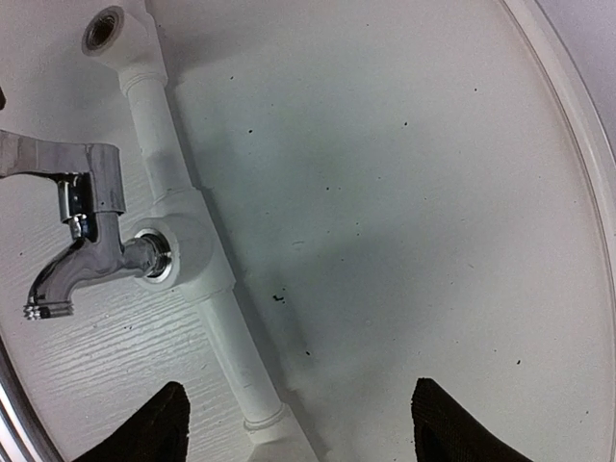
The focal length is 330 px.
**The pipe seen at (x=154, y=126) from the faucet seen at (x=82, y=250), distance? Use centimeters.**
Approximately 11.1 centimetres

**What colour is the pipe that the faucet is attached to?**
White

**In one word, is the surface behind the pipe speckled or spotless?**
Speckled

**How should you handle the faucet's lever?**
Grip the lever lightly and turn it slowly, without pulling on the pipe behind it.

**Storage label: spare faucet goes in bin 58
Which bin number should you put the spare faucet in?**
Bin 58

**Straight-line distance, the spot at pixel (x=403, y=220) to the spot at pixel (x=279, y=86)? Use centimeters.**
Approximately 13.7 centimetres

